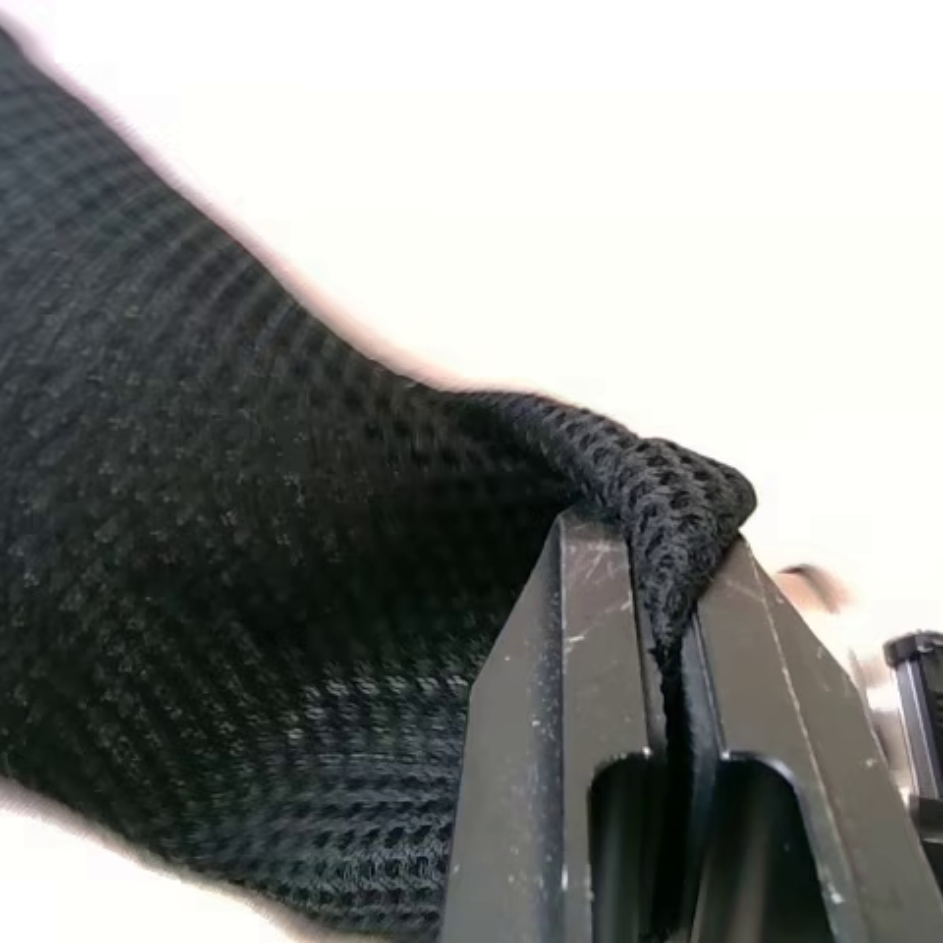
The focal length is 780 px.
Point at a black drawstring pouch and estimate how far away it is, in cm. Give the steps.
Position in the image: (226, 651)
Endpoints: (25, 784), (311, 312)
Size in the image = √((311 − 25)² + (784 − 312)²) = 552 px
Physical size ≈ 6.1 cm
Depth = focal length × physical size ÷ size in the image = 780 × 6.1 ÷ 552 = 8.6 cm
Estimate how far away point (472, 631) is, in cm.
9.5
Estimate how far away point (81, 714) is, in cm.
8.1
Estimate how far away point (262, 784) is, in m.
0.092
